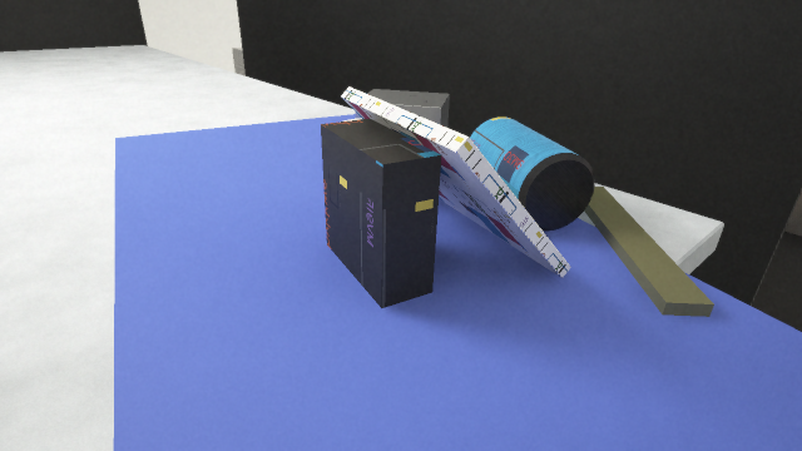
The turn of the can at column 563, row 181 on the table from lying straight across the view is 76°.
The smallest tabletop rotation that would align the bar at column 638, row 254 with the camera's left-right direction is 88°.
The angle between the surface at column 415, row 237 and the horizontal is 90°.
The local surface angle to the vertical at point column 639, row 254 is 89°.
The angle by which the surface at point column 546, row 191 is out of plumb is 0°.
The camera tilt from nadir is 63°.
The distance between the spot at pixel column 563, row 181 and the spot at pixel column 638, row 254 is 8 cm.
